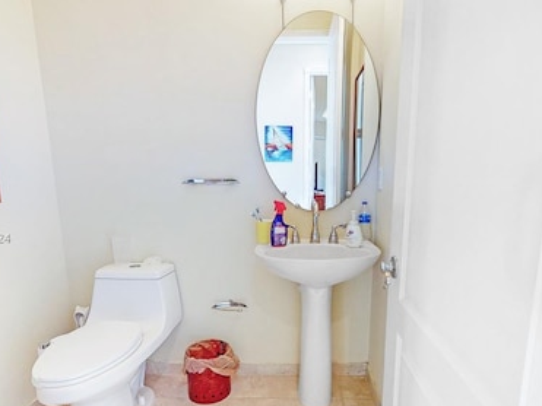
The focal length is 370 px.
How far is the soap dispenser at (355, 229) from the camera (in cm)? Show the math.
Endpoints: (351, 211), (359, 247)
Physical size ≈ 17.0 cm
Apparent size = √((359 − 351)² + (247 − 211)²) = 37 px
Depth = focal length × physical size ÷ apparent size = 370 × 17.0 ÷ 37 = 170.0 cm
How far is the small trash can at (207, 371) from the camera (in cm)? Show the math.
Endpoints: (211, 338), (211, 404)
Physical size ≈ 32.7 cm
Apparent size = 404 − 338 = 66 px
Depth = focal length × physical size ÷ apparent size = 370 × 32.7 ÷ 66 = 183.3 cm
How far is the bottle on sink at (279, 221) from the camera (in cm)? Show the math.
Endpoints: (281, 200), (278, 247)
Physical size ≈ 21.9 cm
Apparent size = √((281 − 278)² + (247 − 200)²) = 47 px
Depth = focal length × physical size ÷ apparent size = 370 × 21.9 ÷ 47 = 172.4 cm
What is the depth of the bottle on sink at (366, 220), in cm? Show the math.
Endpoints: (363, 200), (367, 239)
Physical size ≈ 19.7 cm
Apparent size = √((367 − 363)² + (239 − 200)²) = 39 px
Depth = focal length × physical size ÷ apparent size = 370 × 19.7 ÷ 39 = 186.9 cm
